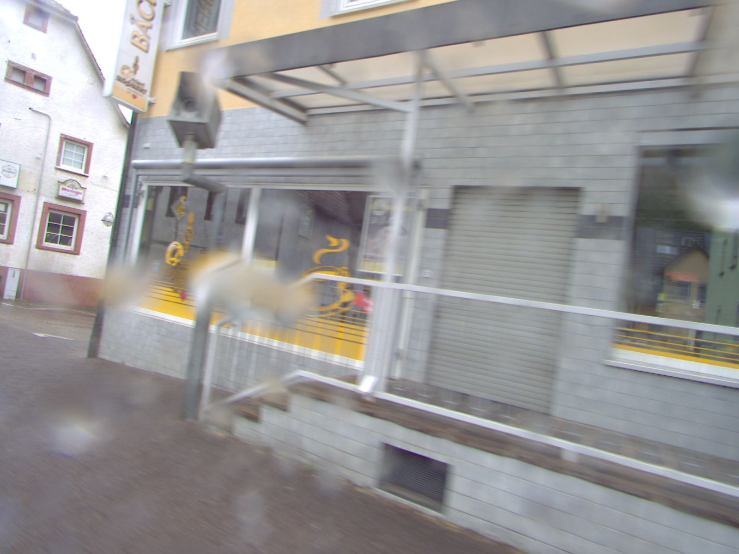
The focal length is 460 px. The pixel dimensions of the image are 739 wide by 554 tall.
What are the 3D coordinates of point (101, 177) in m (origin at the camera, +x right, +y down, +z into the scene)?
(-10.19, -3.62, 17.15)

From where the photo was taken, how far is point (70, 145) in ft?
54.2

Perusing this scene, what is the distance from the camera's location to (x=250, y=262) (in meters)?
6.11

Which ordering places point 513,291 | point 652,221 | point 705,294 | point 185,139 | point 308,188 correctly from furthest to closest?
point 705,294 → point 652,221 → point 308,188 → point 513,291 → point 185,139

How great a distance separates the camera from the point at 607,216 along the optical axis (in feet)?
13.3

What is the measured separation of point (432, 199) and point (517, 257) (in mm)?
1072

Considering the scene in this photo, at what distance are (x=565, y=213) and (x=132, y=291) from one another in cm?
640

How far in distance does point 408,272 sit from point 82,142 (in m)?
16.8

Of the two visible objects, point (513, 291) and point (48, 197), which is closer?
point (513, 291)

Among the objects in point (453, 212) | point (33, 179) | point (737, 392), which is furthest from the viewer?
point (33, 179)

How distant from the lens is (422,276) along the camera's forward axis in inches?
193

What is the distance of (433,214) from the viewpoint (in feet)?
16.1

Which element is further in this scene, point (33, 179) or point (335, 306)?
point (33, 179)

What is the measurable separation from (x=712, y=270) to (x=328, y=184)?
22.1 feet

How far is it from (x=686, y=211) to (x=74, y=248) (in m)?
18.5

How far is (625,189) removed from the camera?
13.5 ft

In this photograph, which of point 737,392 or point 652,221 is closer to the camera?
point 737,392

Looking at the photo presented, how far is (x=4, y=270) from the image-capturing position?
15179 mm

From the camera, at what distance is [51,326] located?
11.1m

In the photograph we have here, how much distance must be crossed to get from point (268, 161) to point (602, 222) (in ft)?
12.7

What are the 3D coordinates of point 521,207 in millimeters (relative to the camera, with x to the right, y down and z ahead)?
(1506, -662, 4597)

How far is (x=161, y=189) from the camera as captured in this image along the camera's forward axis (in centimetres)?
745

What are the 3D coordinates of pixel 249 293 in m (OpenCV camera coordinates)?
(-1.62, 0.22, 6.11)
